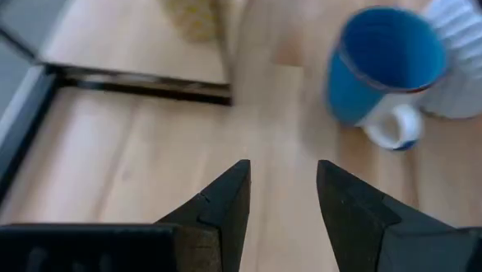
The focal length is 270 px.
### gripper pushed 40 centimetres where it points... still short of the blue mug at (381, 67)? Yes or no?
no

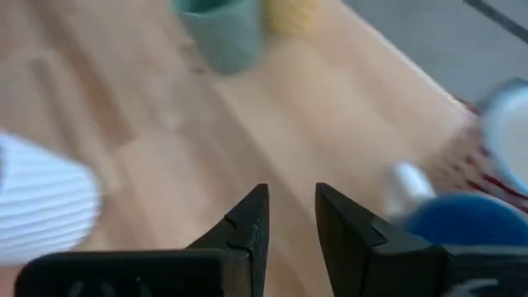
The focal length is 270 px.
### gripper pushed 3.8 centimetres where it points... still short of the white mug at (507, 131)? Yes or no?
yes

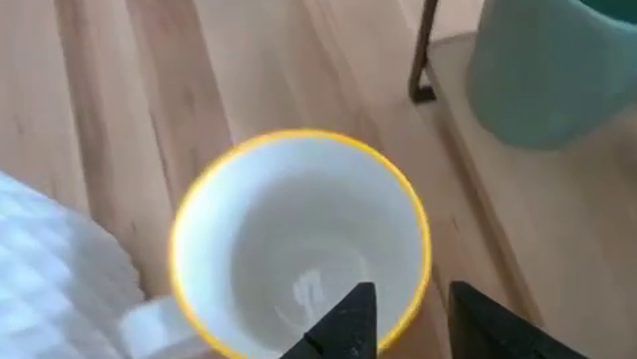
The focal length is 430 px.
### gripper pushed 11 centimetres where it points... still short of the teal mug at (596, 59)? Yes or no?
no

